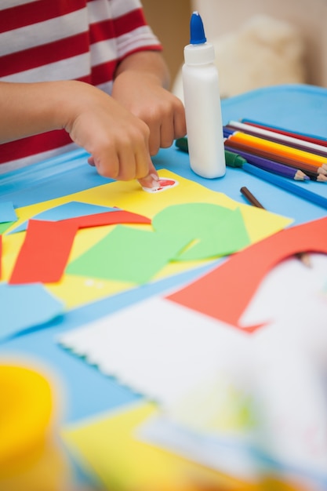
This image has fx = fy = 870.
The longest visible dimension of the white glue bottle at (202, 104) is 5.2 in.
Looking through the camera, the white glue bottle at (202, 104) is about 27.0 in away.
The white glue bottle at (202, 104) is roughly 1.1 in across.
